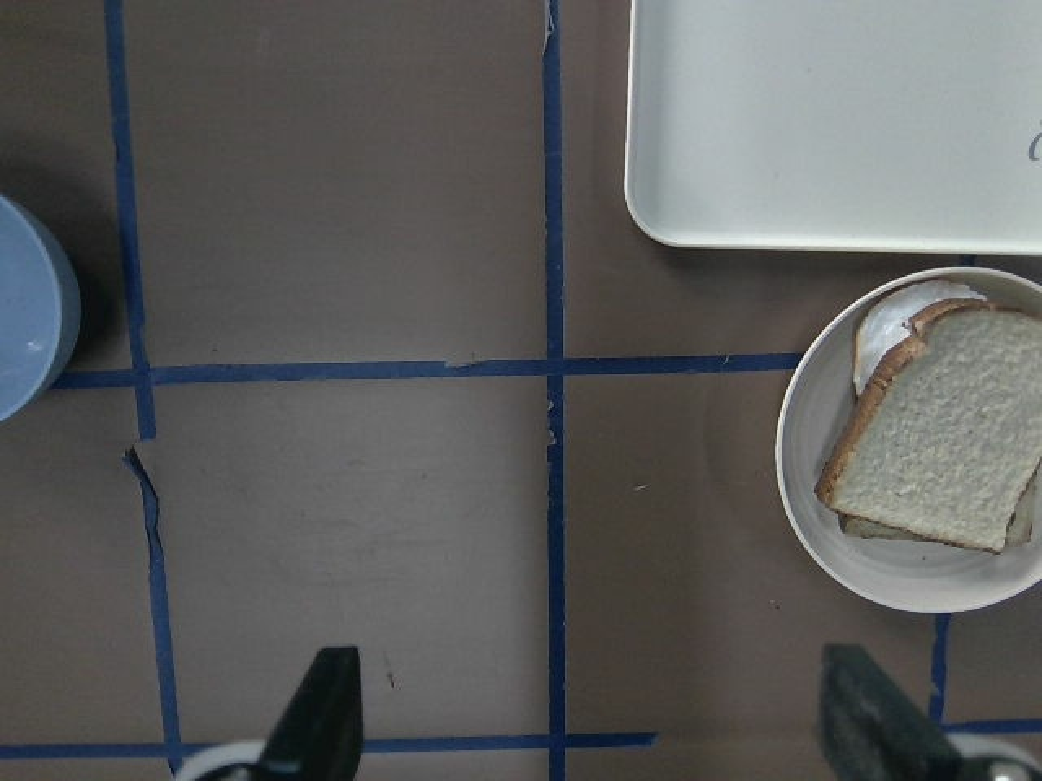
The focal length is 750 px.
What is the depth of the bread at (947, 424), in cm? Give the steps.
Actual size ≈ 13.4 cm
Endpoints: (903, 531), (998, 306)
Size in pixels = √((998 - 903)² + (531 - 306)²) = 244 px
Depth = focal length · actual size / size in pixels = 750 · 13.4 / 244 = 41.2 cm
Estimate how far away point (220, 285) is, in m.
0.434
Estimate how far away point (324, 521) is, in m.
0.455
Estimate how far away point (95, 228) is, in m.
0.428
